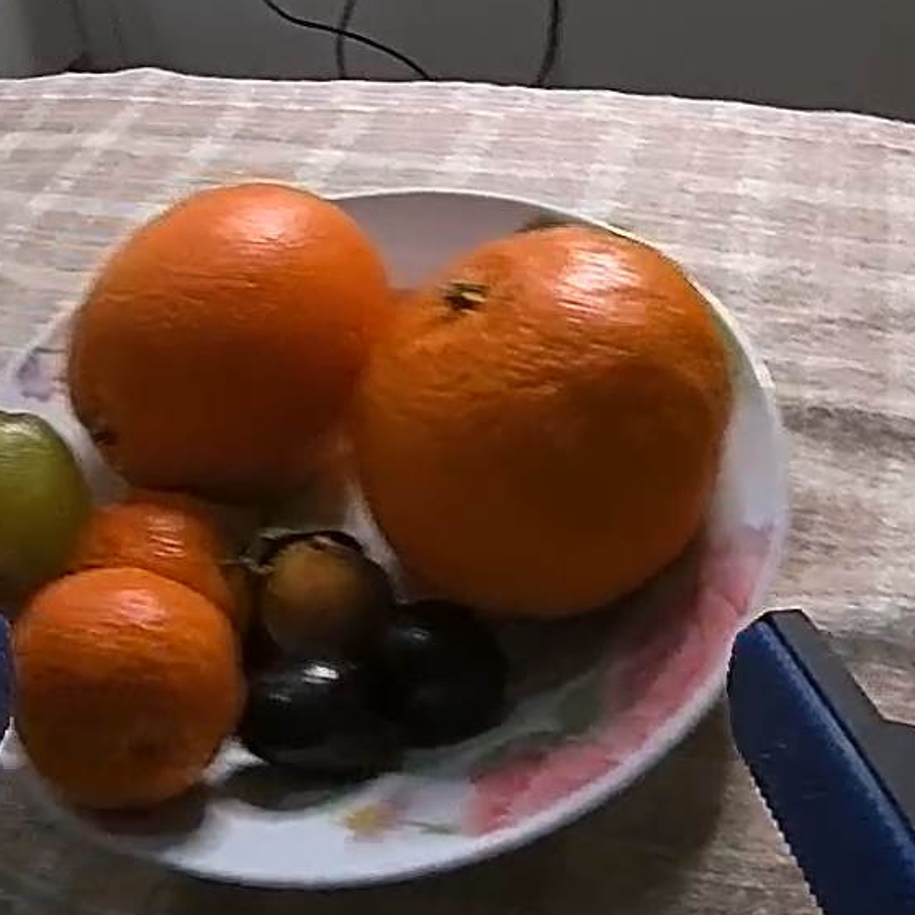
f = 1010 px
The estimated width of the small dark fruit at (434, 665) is 0.024 m.
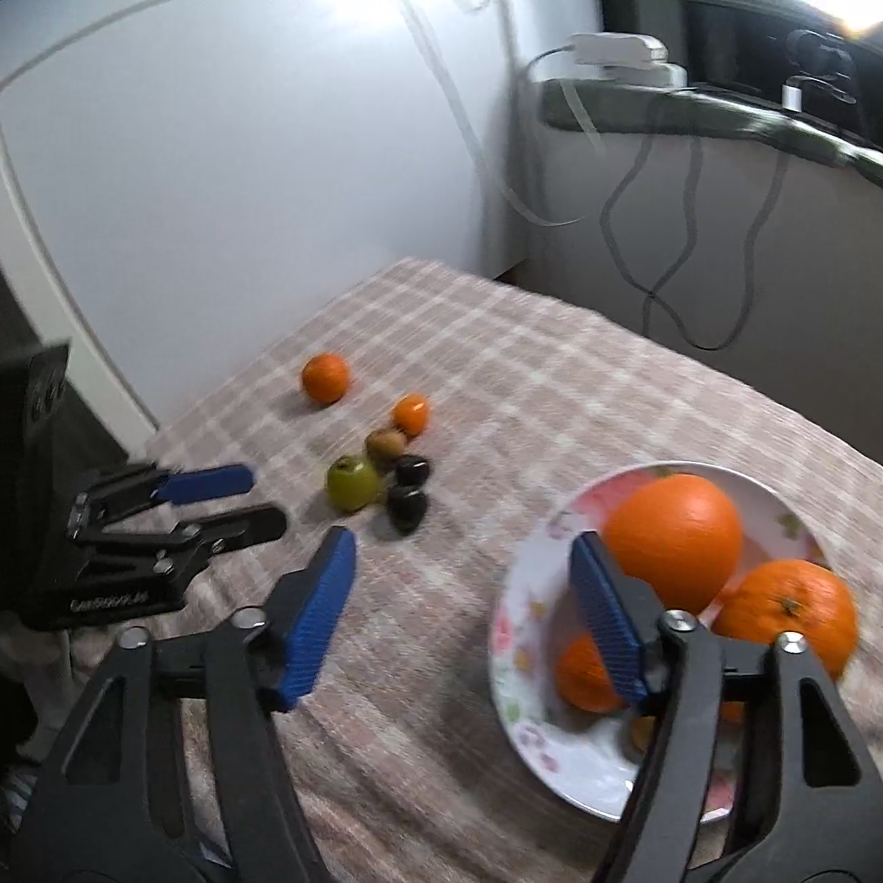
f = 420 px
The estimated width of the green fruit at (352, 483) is 0.033 m.
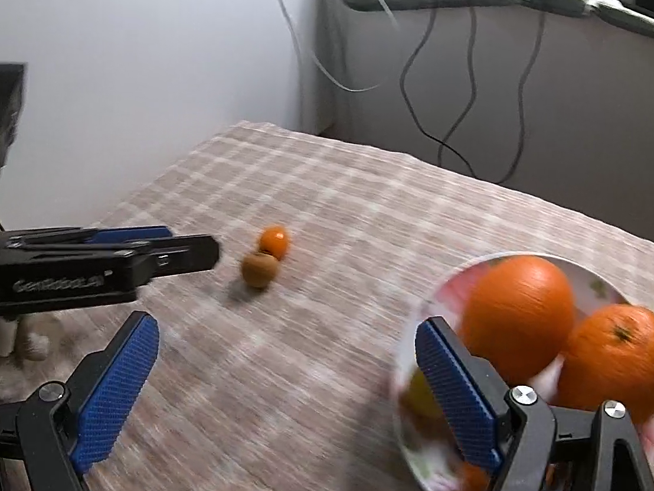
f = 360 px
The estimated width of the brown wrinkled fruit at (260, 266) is 0.026 m.
